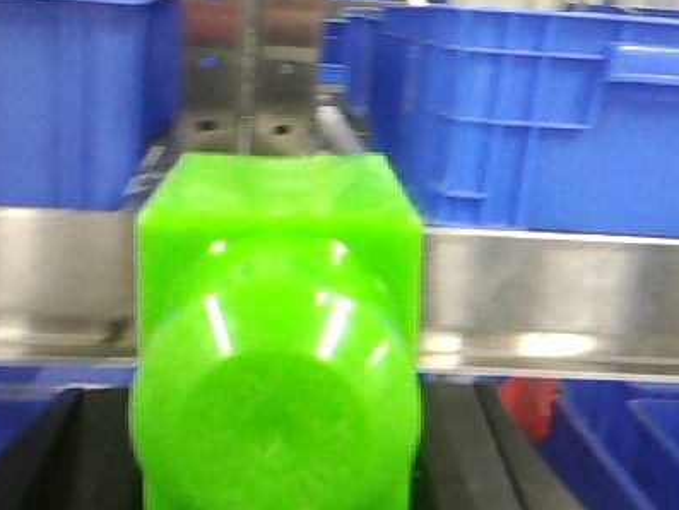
From where the camera sits, does the point at (281, 391) lie nearer than the point at (129, 24)?
Answer:
yes
Checking: how far is the point at (293, 144) from my camera right now (inches)? Leave out the unit.
Answer:
26
How far away from the viewer does the point at (265, 243) sit (inches)? Leave out the unit.
Answer:
4
what depth is the point at (269, 493) at
Give it in inches. Leave out the unit.
Answer:
3
How far is the point at (192, 163) from where the picture was taken (inches)? Leave out the unit.
Answer:
5
How long would a straight line from the point at (129, 24) to the point at (281, 391) be (inches)? Leave out the unit.
Answer:
20
